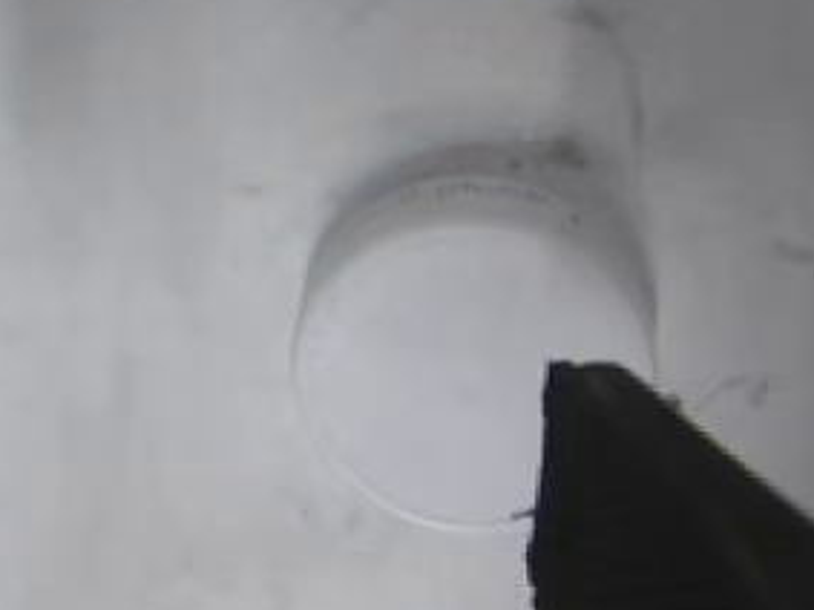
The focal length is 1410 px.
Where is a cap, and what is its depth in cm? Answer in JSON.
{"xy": [473, 346], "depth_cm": 15.3}
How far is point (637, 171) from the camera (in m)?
0.15
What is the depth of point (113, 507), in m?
0.18
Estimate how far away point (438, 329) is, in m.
0.15
